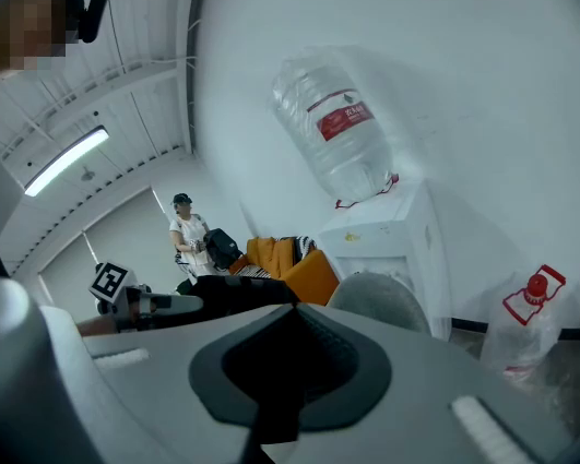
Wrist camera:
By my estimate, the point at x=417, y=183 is 405 millimetres from the camera.
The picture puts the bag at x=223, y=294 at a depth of 260 millimetres.
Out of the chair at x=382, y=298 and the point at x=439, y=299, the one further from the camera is the point at x=439, y=299.
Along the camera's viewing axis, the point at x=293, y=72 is 347 millimetres out.
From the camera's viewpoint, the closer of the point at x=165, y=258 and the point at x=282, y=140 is the point at x=282, y=140.
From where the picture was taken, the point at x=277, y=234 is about 1616 millimetres away.
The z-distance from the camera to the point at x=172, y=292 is 2651 millimetres.
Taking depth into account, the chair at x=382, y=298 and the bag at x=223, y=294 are 287 millimetres apart.
